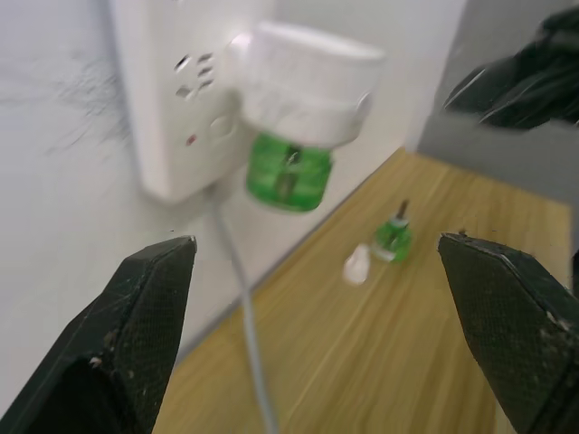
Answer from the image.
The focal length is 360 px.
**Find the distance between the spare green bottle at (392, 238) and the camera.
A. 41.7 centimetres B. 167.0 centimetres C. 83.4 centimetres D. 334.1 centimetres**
A. 41.7 centimetres

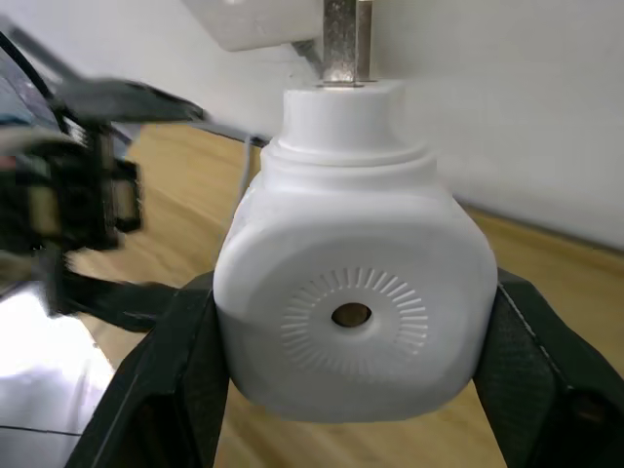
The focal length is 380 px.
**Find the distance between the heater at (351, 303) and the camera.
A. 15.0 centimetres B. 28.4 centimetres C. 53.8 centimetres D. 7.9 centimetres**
D. 7.9 centimetres

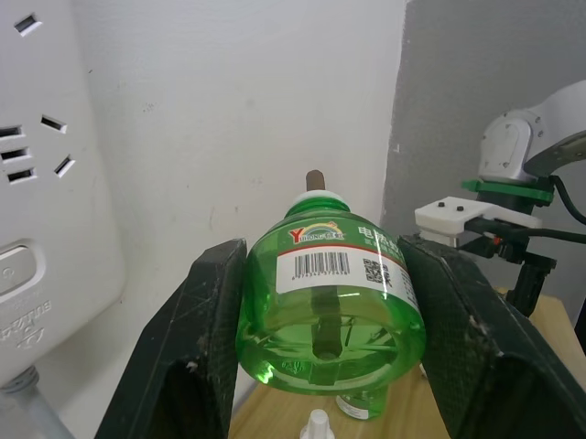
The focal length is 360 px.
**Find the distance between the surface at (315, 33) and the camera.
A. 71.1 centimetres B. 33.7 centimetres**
B. 33.7 centimetres

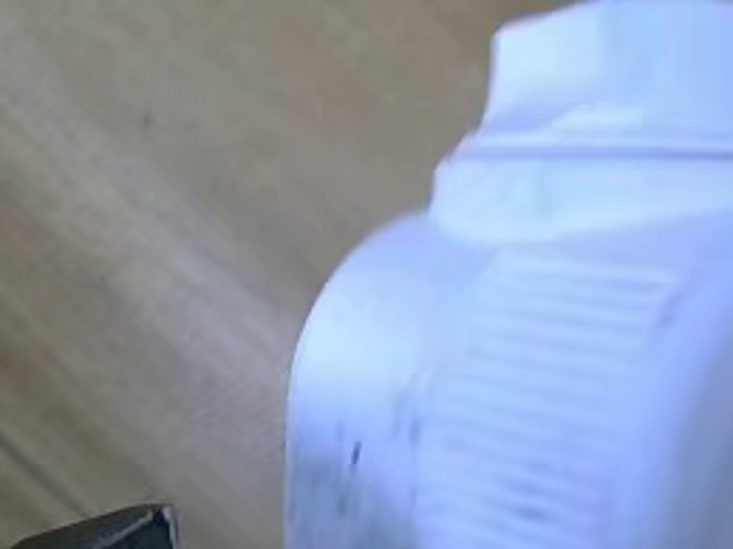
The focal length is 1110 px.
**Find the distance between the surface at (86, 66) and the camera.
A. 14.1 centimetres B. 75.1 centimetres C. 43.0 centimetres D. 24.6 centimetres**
A. 14.1 centimetres

